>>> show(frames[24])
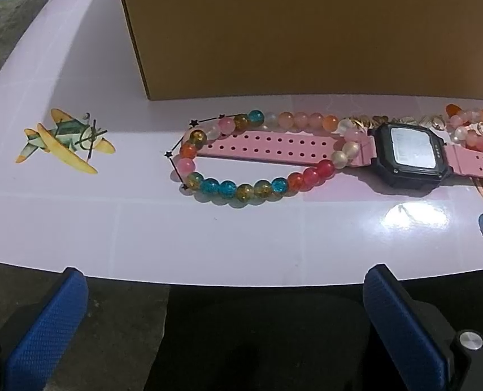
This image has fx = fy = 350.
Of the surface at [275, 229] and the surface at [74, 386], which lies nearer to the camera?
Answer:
The surface at [275, 229].
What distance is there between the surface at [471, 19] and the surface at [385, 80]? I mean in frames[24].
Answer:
2.9 in.
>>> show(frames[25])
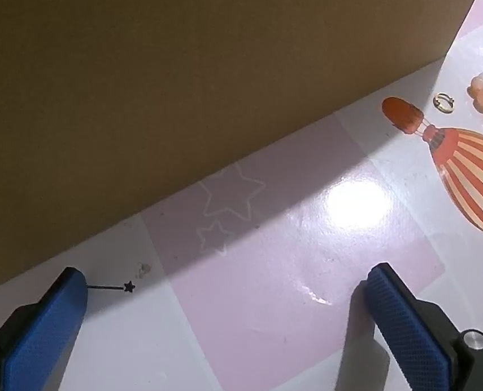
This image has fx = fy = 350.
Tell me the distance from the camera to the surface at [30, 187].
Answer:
3.1 in.
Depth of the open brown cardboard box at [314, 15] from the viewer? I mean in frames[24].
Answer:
6.3 in.
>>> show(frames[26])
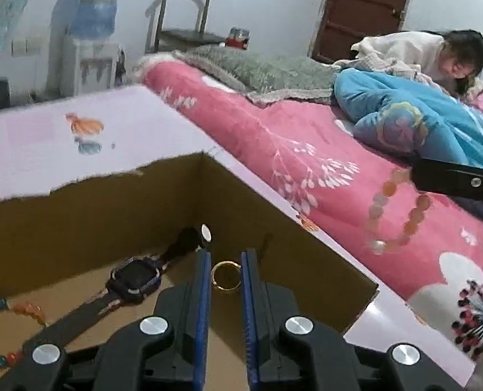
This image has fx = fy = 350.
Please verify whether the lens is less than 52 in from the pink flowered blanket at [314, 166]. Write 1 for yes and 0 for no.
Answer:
1
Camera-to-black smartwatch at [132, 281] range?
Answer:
12.4 in.
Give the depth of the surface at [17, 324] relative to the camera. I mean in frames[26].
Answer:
9.8 in.
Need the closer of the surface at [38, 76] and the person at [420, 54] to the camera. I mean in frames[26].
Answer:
The person at [420, 54].
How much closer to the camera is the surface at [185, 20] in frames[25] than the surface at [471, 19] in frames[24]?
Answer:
3.5 in.
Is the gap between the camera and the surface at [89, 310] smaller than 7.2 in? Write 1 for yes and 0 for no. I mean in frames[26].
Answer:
0
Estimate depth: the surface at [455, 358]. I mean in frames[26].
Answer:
11.8 in.
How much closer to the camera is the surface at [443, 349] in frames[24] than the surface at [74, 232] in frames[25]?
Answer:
1.7 in.
